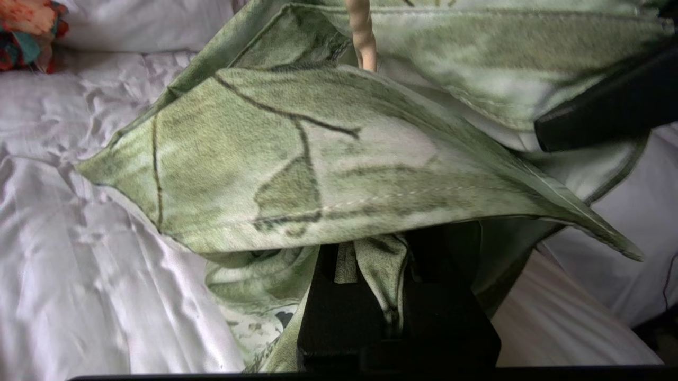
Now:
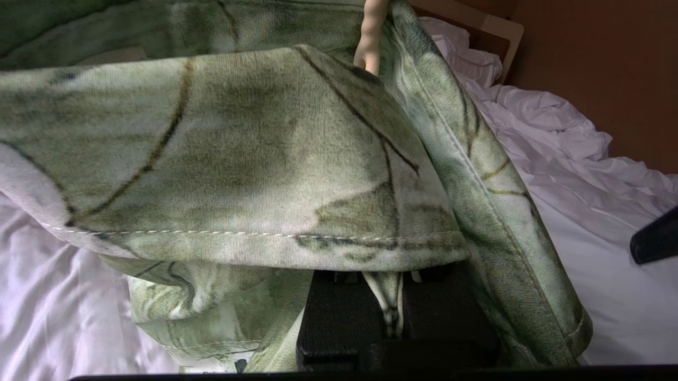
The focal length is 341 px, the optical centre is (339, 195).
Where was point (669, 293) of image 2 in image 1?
[651, 199]
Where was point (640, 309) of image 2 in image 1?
[621, 216]
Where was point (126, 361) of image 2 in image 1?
[84, 288]
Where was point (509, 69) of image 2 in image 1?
out of view
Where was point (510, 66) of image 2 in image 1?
out of view
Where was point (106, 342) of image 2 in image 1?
[57, 269]
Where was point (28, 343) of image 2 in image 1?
out of view
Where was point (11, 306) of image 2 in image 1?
out of view
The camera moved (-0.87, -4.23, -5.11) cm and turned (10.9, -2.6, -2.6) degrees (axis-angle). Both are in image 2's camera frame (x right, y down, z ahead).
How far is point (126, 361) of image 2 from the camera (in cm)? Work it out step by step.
Match in image 1: (84, 288)
Lens distortion: small
Corrected for the turn = (84, 288) rotated by (-10.9, 2.6, 2.6) degrees = (85, 346)
Shift in x = 85 - 126 = -41 px
Pixels from centre = 85 - 339 = -254 px
Depth = (focal length * move right - pixels from centre * move ahead) / shift = (341 * (-0.87) - (-254) * (-5.11)) / (-41) = (-296.67 - 1297.94) / (-41) = -1594.61 / (-41) = 38.9 cm
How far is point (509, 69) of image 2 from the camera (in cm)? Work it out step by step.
Match in image 1: out of view, so can't triangulate
Depth by eye ~ 185.1 cm
